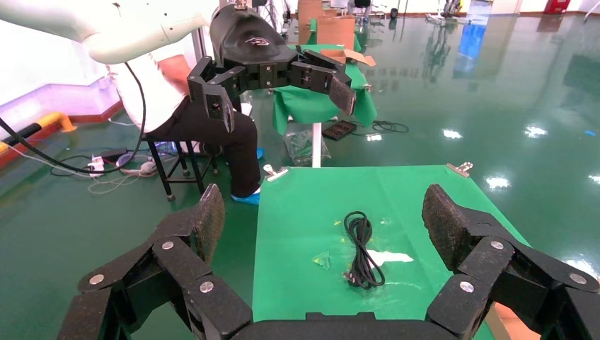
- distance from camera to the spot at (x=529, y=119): 2.78 m
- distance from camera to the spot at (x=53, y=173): 2.24 m
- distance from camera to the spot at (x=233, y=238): 1.72 m
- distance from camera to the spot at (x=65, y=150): 2.47 m
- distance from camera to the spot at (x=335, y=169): 0.95 m
